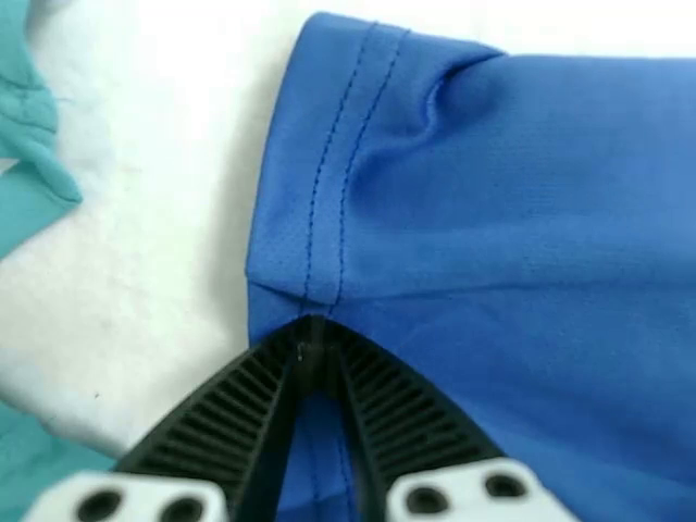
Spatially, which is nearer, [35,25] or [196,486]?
[196,486]

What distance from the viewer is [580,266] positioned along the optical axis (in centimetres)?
11.6

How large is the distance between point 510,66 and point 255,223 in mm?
69

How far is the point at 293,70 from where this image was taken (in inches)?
4.50

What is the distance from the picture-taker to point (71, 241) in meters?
0.127

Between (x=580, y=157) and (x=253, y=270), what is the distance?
0.265 ft

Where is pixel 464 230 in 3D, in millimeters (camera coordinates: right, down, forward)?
(28, -7, 118)

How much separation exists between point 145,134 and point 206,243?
0.031 metres

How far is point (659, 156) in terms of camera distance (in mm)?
113

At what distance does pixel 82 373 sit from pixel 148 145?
0.206ft

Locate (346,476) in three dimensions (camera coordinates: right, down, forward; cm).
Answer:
(0.0, 5.5, 12.6)

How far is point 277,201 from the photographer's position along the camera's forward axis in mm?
117

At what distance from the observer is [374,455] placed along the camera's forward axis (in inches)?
3.29

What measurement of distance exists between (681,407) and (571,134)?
0.239 ft

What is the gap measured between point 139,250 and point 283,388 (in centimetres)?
5.5

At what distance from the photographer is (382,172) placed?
0.119m

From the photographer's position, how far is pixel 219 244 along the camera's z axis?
0.125 m

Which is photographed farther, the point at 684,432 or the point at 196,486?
the point at 684,432

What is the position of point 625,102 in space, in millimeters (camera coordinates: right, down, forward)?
(63, -36, 112)

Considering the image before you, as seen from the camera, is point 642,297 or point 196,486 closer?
point 196,486

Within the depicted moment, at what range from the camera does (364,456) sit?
8.5 centimetres
